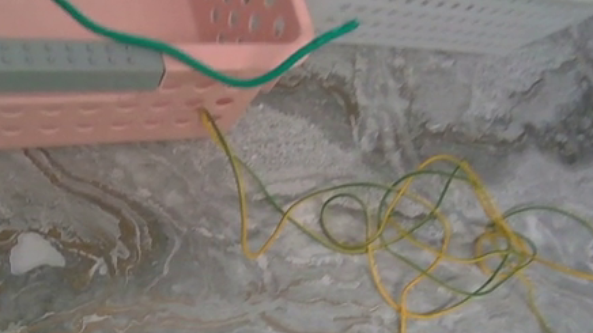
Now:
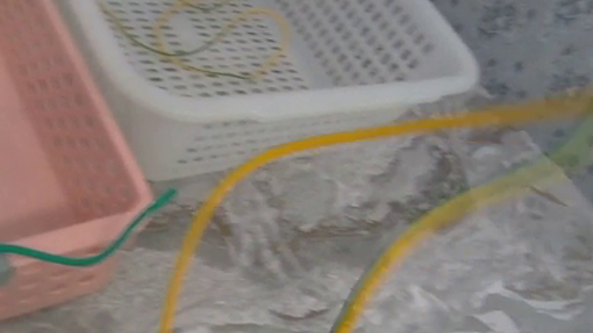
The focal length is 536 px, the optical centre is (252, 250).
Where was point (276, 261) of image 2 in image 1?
[397, 154]
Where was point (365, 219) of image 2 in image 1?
[495, 134]
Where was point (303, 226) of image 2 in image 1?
[431, 125]
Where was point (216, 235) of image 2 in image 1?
[342, 112]
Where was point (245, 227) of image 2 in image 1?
[372, 111]
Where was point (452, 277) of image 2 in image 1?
[572, 218]
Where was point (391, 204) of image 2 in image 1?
[525, 126]
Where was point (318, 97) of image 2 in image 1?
out of view
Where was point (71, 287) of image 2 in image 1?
[196, 123]
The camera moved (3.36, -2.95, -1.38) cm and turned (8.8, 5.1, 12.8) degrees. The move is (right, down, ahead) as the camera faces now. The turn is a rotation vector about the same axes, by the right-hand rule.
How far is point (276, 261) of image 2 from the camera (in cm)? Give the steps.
Same point in image 1: (397, 154)
Lens distortion: small
With the camera's turn undone = (397, 154) rotated by (-8.8, -5.1, -12.8) degrees = (330, 214)
Shift in x = 330 - 276 = 54 px
Pixels from centre = 330 - 252 = 78 px
Depth = (focal length · move right - pixels from centre · move ahead) / shift = (536 · 3.36 - 78 · (-1.38)) / 54 = (1800.96 - (-107.64)) / 54 = 1908.6 / 54 = 35.3 cm
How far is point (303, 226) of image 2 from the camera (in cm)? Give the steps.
Same point in image 1: (431, 125)
Lens distortion: small
With the camera's turn undone = (431, 125) rotated by (-8.8, -5.1, -12.8) degrees = (354, 181)
Shift in x = 354 - 303 = 51 px
Pixels from centre = 354 - 252 = 102 px
Depth = (focal length · move right - pixels from centre · move ahead) / shift = (536 · 3.36 - 102 · (-1.38)) / 51 = (1800.96 - (-140.76)) / 51 = 1941.72 / 51 = 38.1 cm
